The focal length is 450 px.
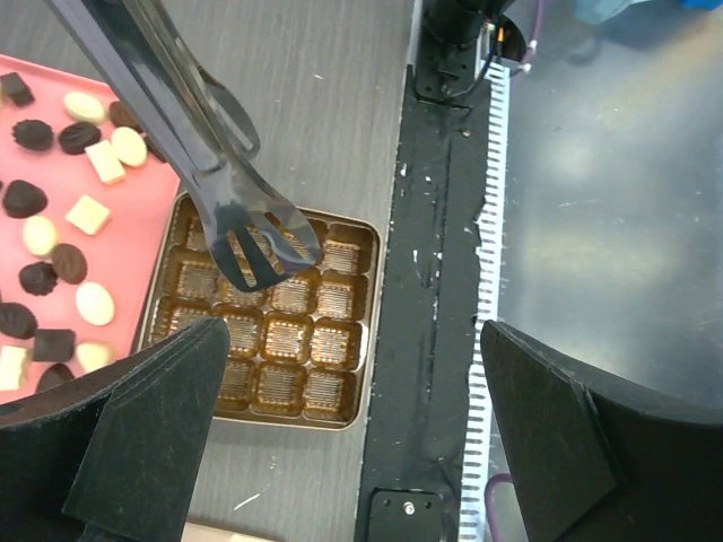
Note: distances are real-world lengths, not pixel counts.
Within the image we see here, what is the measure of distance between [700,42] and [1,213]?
34.02 inches

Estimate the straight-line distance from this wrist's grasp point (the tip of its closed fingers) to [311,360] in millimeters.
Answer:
277

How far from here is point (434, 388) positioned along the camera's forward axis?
1.447 ft

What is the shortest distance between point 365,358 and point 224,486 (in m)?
0.168

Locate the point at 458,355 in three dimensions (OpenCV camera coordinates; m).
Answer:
(0.098, 0.084, 0.454)

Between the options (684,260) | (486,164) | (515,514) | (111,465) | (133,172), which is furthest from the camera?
(684,260)

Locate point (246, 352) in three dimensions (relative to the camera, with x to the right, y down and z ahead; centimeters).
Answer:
(-10.6, 7.3, 40.5)

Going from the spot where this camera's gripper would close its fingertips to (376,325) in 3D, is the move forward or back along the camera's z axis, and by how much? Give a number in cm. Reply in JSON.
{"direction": "forward", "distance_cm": 29.4}

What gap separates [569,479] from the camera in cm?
8.8

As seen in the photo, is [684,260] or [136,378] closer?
[136,378]

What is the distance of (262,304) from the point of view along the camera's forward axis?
41.4 cm

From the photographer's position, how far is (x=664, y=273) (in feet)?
1.745

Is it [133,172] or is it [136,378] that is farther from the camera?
[133,172]

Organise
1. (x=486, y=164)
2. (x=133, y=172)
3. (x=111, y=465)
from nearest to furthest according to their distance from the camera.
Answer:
1. (x=111, y=465)
2. (x=133, y=172)
3. (x=486, y=164)

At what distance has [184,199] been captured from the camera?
380mm

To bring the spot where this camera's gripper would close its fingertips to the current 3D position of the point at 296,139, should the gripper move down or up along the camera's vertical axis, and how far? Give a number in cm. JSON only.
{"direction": "up", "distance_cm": 15.7}

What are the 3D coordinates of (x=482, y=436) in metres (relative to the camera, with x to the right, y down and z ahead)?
(0.121, 0.164, 0.446)

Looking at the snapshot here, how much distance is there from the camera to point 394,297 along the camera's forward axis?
1.484 feet

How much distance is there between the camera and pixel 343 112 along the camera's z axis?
0.477 metres

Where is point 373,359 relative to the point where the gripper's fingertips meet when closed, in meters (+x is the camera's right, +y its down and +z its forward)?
(0.014, 0.067, 0.289)

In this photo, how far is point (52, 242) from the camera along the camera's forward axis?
382 millimetres

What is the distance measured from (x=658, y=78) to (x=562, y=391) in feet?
2.197

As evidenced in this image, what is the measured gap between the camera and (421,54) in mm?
503

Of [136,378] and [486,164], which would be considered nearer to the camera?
[136,378]

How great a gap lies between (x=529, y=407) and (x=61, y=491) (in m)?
0.096

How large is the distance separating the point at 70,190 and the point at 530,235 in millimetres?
467

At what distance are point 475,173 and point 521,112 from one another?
0.352ft
